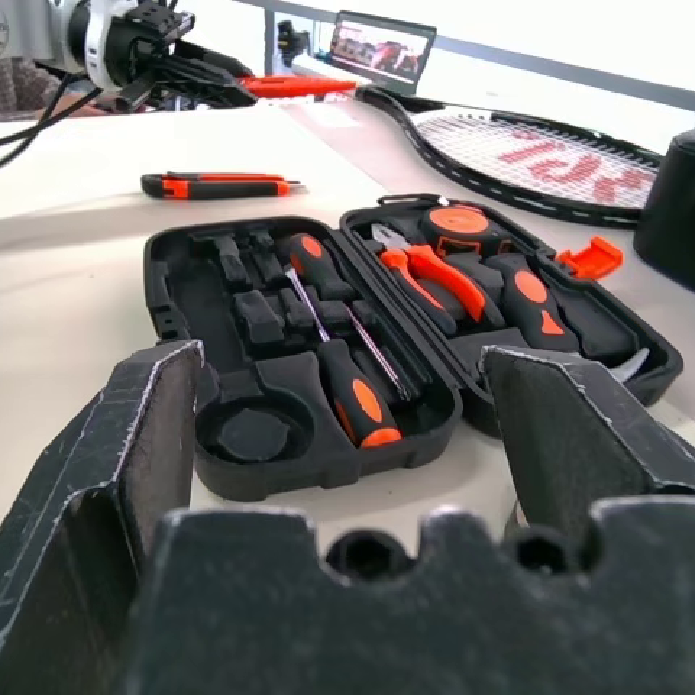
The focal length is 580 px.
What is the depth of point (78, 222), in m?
0.478
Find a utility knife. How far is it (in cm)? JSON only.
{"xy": [217, 183], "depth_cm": 53.6}
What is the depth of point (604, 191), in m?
0.583
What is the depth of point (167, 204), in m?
0.521
